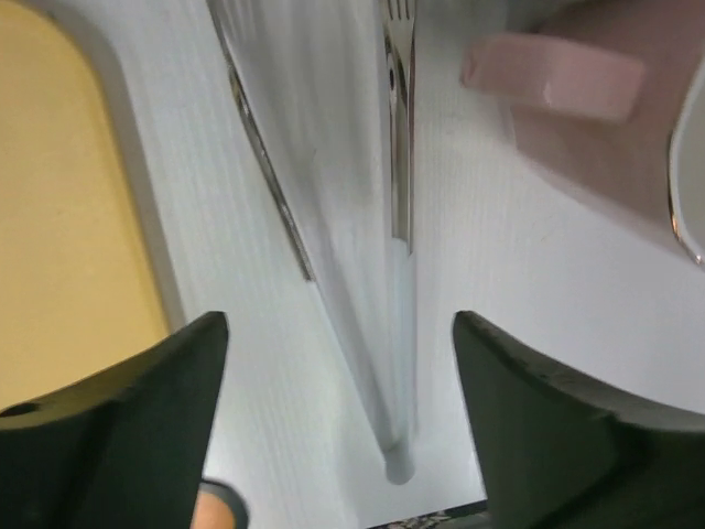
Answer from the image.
Input: Is pixel column 304, row 168 more distant from the camera than 30 centimetres?
Output: no
Input: Quick one: depth of pixel column 492, row 474 in centimeters? No need to be exact. Write numbers in words.
Output: eleven centimetres
Input: Work out how far pixel column 122, row 211 is from the camera's viewpoint. Give it in centimeters. No need to be exact. Write numbers in words.
Output: twenty centimetres
Input: Range to pixel column 251, row 213 in centimeters? No need to be exact. Write numbers in words.
Output: twenty-one centimetres
Input: Estimate how far from the lens pixel column 76, row 243 is. Give it in centimeters. No need to be exact. Write numbers in words.
Output: twenty centimetres
Input: Depth reading at pixel column 350, row 225 in centimeters? No need to be exact. Write numbers in words.
Output: twenty-two centimetres
Input: How far does pixel column 453, row 67 lie from the point of view of this shot in centimeters? No need to be exact. Write numbers in words.
Output: twenty centimetres
